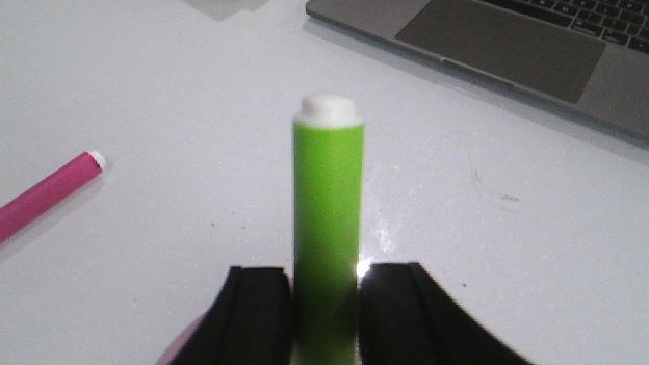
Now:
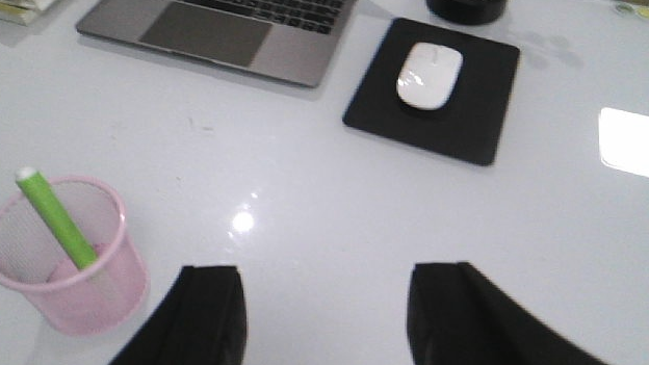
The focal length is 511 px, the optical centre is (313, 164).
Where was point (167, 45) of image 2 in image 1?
[438, 50]
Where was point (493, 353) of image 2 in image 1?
on the gripper
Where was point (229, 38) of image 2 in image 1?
[535, 54]
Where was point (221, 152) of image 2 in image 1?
[538, 246]
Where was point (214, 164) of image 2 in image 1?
[530, 269]
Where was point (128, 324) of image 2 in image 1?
out of view
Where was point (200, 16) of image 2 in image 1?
[485, 16]
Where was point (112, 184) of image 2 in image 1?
hidden
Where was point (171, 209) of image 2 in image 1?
hidden
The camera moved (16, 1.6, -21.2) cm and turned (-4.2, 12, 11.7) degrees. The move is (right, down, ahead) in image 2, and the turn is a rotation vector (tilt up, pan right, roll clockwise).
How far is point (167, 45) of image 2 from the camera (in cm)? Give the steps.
In image 1: (438, 50)
Lens distortion: small
Without the rotation = (438, 50) rotated by (4.2, -12, -11.7) degrees = (301, 1)
Disparity in x = 301 - 167 = 134 px
Pixels from centre = 301 - 313 = -12 px
Depth = (focal length * move right - pixels from centre * move ahead) / disparity = (511 * 16 - (-12) * (-21.2)) / 134 = (8176 - 254.4) / 134 = 7921.6 / 134 = 59.1 cm
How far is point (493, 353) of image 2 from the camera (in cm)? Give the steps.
In image 1: it moves with the camera, so can't triangulate
Estimated depth ≈ 8.5 cm
